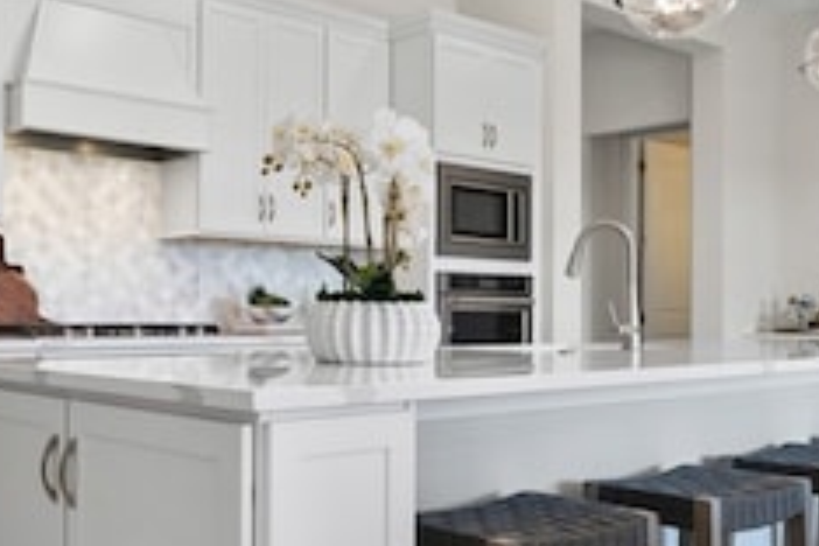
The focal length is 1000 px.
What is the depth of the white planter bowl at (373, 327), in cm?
191.2
